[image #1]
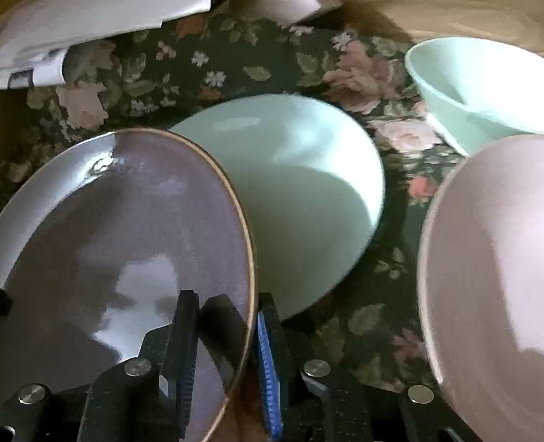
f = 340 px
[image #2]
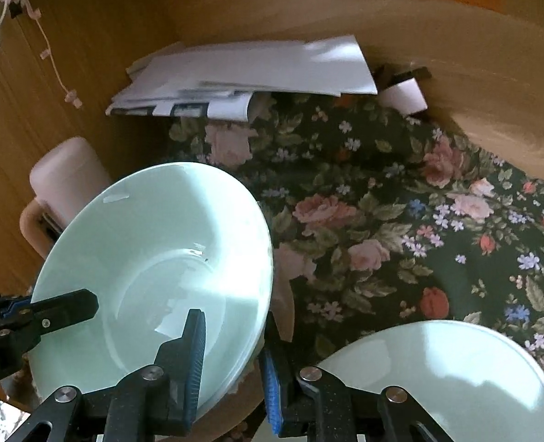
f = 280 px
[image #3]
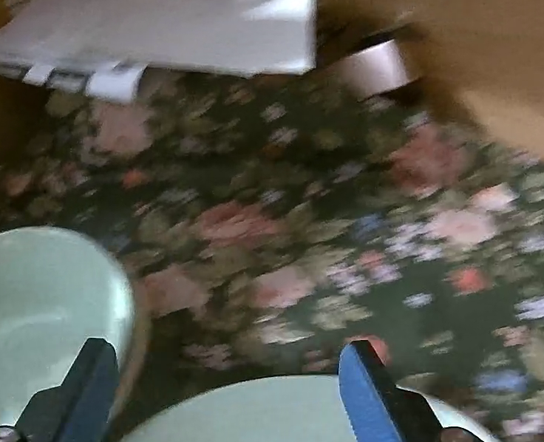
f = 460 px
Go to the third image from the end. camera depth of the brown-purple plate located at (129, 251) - 16.1 cm
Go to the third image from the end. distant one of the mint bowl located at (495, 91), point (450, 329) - the mint bowl located at (495, 91)
